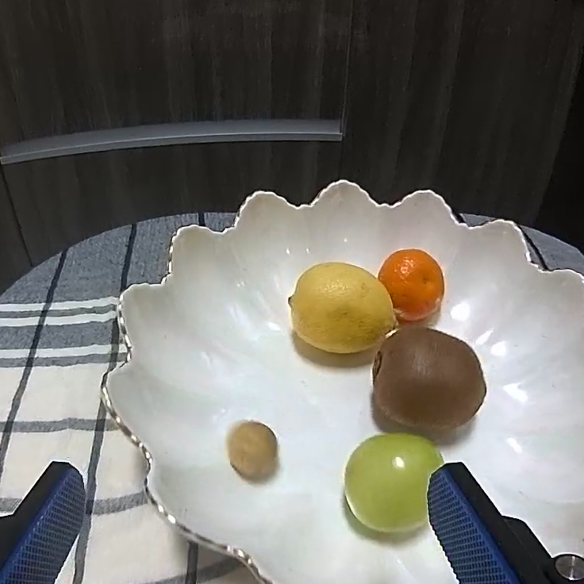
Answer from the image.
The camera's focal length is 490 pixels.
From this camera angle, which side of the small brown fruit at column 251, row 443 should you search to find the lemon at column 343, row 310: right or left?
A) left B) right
B
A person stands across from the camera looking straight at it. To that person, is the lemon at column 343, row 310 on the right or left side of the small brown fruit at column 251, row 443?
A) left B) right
A
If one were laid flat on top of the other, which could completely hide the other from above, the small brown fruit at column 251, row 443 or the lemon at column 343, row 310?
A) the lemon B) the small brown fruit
A
